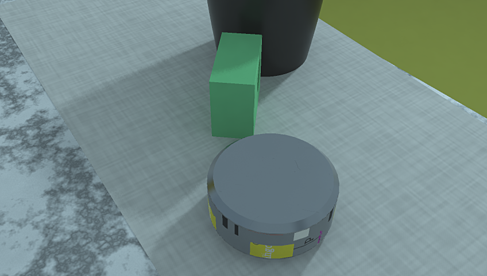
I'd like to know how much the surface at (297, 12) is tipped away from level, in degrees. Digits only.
84
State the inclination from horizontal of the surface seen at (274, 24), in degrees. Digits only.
84
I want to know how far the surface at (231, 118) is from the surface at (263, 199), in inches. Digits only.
4
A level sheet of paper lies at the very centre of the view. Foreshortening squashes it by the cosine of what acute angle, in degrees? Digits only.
46
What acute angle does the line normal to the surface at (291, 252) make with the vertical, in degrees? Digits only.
90
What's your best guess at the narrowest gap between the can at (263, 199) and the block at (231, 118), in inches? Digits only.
1
